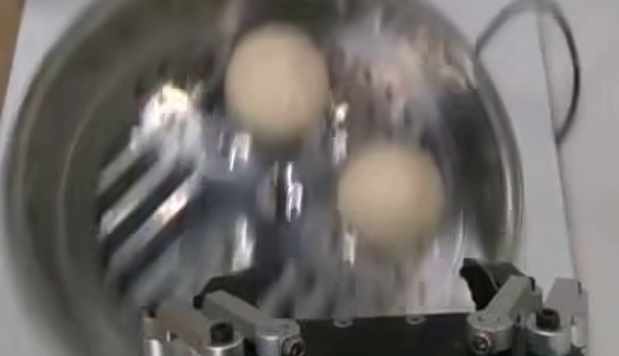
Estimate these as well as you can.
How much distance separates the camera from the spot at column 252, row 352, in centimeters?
That's 15.4 centimeters.
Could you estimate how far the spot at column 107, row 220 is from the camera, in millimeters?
333 millimeters, roughly.
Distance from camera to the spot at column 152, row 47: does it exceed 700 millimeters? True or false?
False
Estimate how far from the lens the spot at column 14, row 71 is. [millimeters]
It's roughly 500 millimeters from the lens.
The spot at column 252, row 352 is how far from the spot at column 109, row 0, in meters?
Estimated: 0.237 meters.
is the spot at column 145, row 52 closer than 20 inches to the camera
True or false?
True
